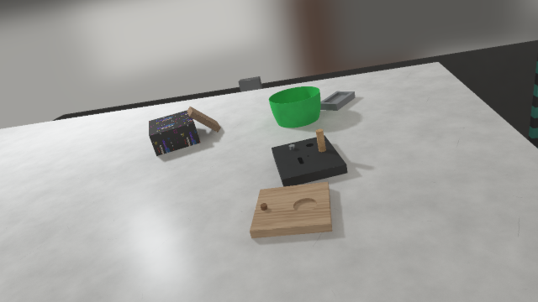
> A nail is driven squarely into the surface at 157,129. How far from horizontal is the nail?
88°
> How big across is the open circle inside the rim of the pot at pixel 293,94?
12.0 cm
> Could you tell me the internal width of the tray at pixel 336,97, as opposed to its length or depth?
3.5 cm
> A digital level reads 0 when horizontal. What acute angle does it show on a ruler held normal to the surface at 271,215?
90°
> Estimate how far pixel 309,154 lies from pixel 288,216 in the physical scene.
17.7 cm
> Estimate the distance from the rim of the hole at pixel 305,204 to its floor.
0.5 cm
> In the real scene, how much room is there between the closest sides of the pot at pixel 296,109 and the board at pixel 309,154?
10.9 cm
